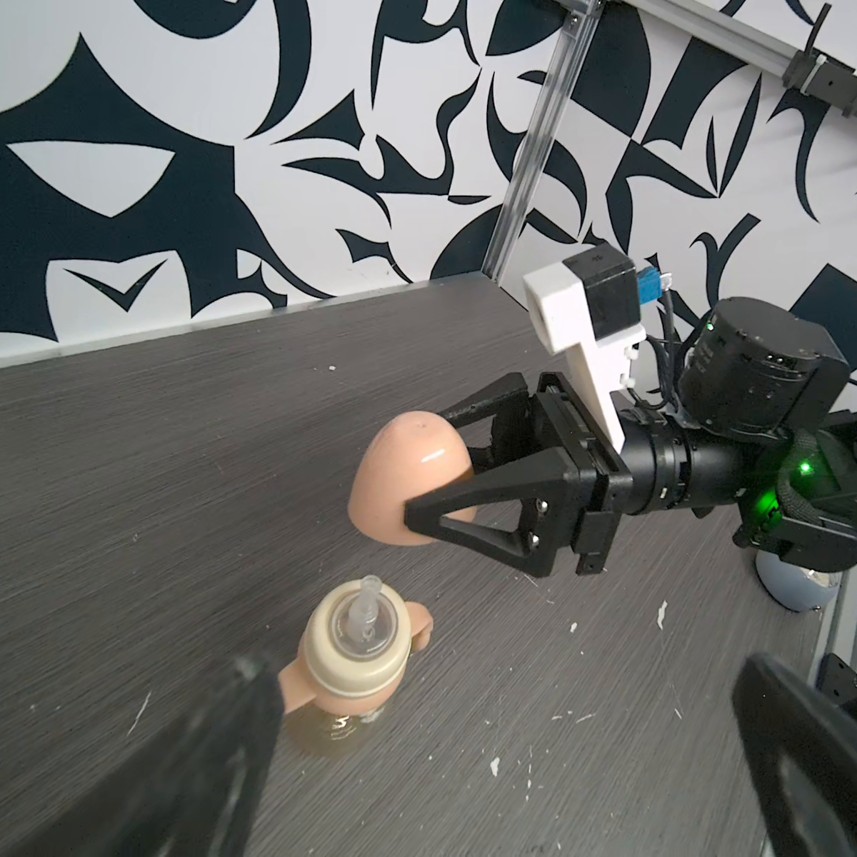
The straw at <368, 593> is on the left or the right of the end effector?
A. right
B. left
B
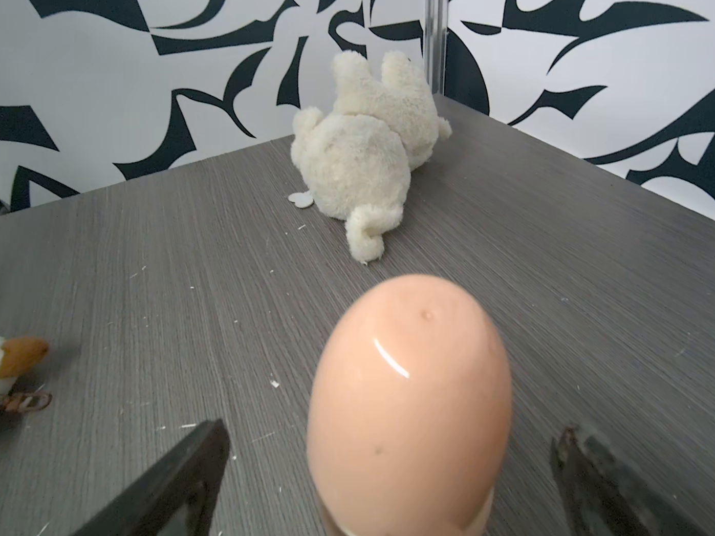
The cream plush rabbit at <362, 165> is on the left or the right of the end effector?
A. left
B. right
A
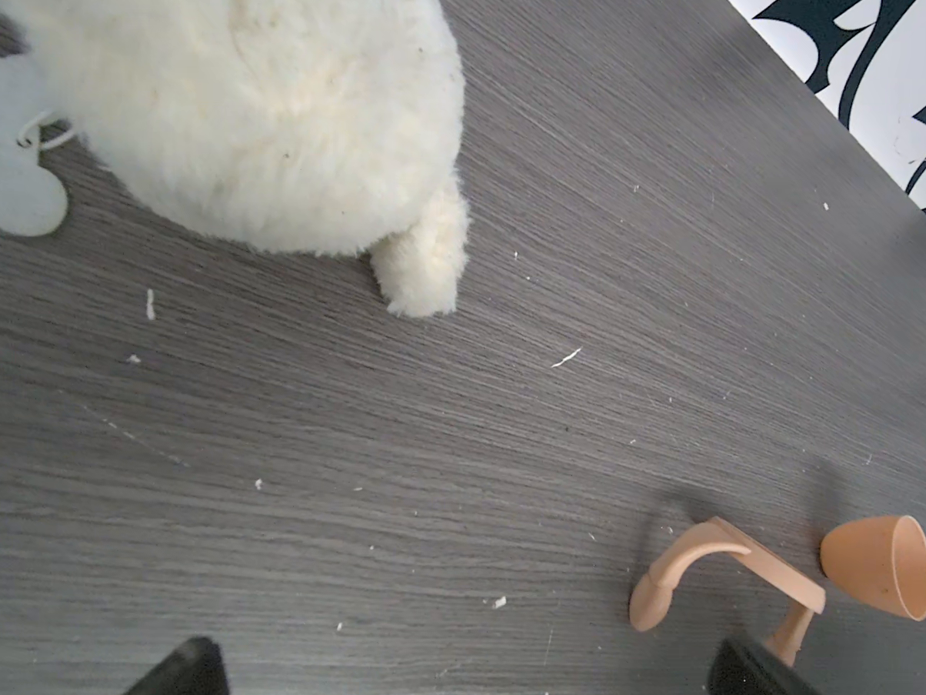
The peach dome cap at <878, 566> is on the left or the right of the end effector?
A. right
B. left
A
